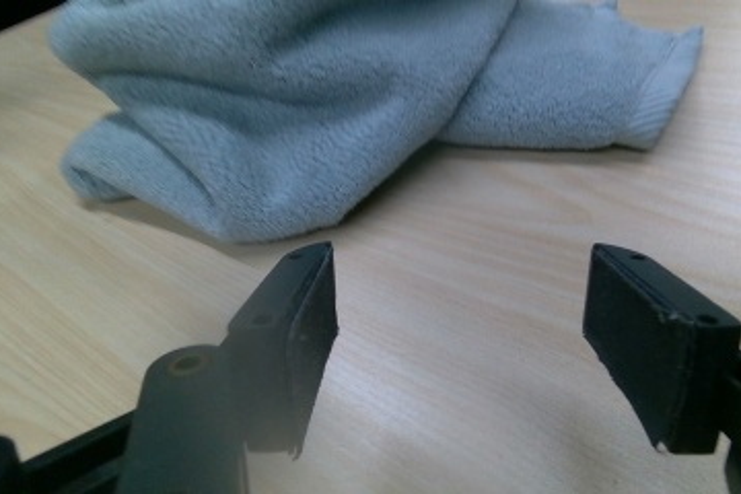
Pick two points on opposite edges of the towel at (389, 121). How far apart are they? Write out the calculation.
Actual size ≈ 26.8 cm
Opposite edges: (101, 121), (667, 121)
Apparent size = 667 - 101 = 566 px
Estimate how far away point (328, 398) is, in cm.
14.4
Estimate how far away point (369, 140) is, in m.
0.188
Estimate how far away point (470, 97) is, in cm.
20.5
